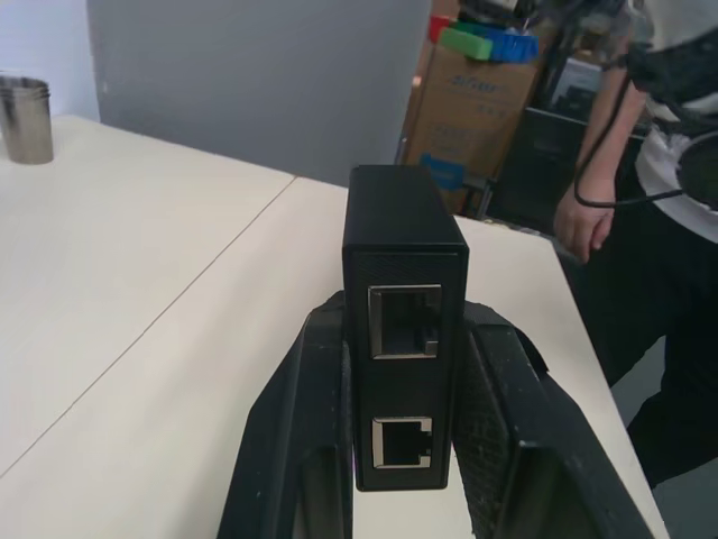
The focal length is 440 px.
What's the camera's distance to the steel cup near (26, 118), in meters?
0.553 m
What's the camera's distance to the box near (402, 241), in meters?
0.071 m
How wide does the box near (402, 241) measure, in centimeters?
1.9 cm
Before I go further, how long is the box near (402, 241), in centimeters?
7.3 cm
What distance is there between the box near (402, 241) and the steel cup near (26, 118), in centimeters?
68.4 cm
